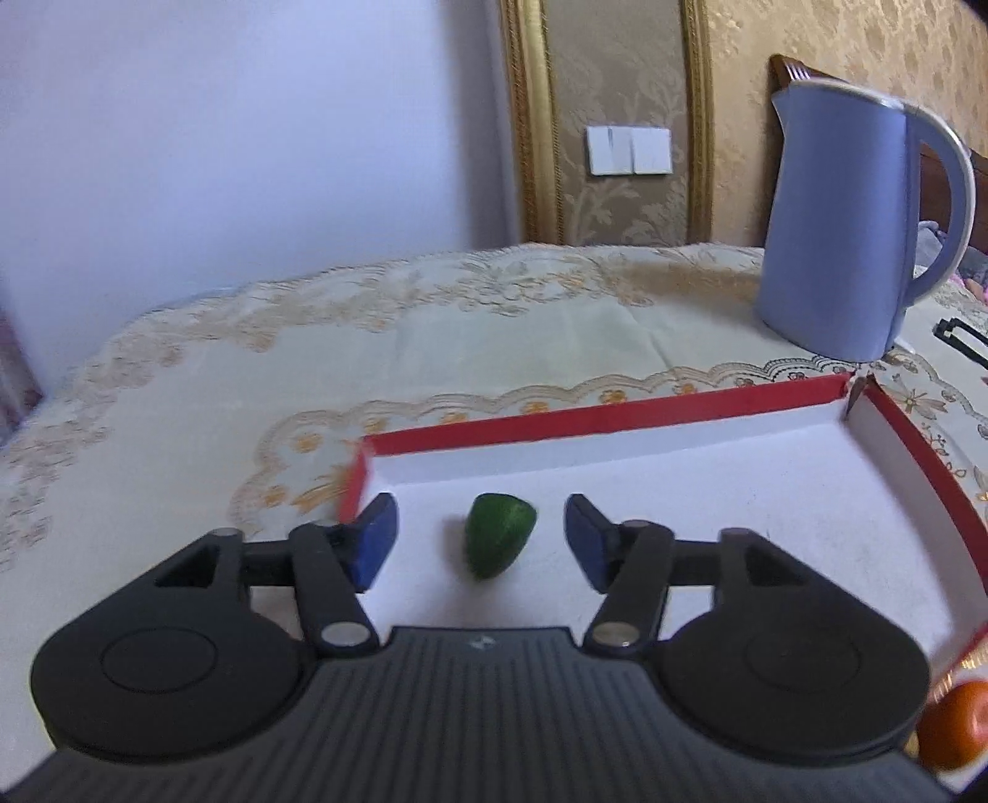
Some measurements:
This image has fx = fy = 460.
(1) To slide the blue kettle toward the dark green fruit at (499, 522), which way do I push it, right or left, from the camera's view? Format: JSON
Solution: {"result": "left"}
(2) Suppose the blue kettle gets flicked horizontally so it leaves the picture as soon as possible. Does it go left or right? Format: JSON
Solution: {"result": "right"}
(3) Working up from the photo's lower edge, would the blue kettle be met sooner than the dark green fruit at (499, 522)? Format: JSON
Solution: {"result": "no"}
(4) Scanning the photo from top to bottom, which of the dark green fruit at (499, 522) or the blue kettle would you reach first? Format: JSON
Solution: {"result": "the blue kettle"}
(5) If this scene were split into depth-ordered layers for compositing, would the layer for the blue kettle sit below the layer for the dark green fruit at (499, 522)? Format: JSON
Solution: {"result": "yes"}
